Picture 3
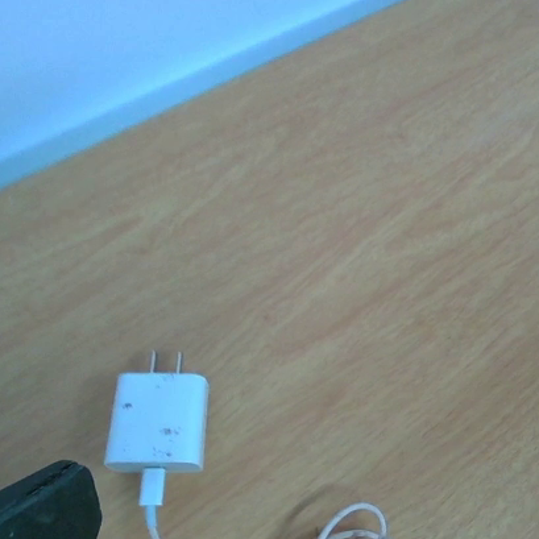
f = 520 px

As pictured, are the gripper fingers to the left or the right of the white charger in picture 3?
right
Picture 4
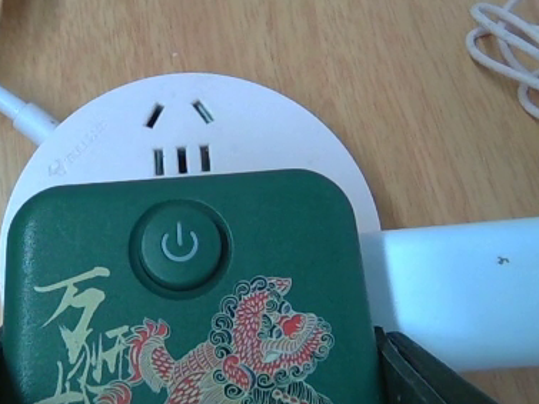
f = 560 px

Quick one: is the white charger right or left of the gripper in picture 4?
right
